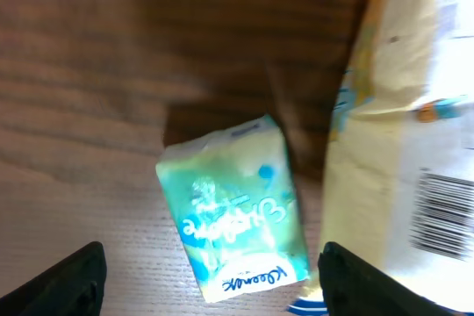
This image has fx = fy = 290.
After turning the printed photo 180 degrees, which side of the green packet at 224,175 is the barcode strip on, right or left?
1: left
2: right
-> 1: left
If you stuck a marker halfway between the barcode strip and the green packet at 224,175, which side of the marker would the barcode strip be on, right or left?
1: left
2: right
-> 2: right
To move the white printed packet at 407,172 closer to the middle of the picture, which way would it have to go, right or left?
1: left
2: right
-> 1: left
